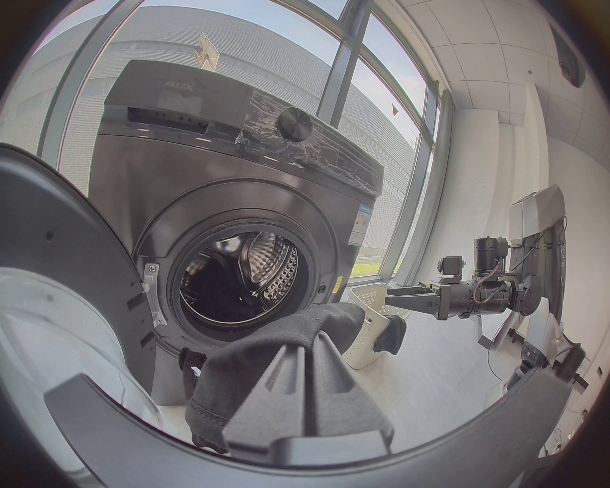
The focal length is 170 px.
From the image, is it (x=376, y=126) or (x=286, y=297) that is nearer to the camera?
(x=286, y=297)

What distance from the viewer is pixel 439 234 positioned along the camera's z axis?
1843 mm

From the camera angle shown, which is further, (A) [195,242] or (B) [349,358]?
(B) [349,358]

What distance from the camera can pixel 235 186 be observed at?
235 millimetres

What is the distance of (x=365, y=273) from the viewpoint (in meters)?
1.773

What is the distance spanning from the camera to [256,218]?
27.5cm

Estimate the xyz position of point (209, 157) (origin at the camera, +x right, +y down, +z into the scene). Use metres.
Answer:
(-0.132, -0.121, 0.194)

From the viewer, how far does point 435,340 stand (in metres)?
0.978

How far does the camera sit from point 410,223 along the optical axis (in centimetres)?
185.9

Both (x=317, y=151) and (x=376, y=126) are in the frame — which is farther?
(x=376, y=126)

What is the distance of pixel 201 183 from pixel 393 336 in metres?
0.760

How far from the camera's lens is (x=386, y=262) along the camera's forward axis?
1.941 m

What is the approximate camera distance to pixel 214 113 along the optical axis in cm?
16.6

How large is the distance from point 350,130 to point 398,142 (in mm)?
747

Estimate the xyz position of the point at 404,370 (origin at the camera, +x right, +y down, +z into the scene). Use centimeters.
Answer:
(52.4, 66.9, 65.3)

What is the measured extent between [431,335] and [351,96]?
6.544 ft

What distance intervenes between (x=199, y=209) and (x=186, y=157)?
0.077 m

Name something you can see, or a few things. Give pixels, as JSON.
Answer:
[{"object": "black garment", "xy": [274, 340]}]
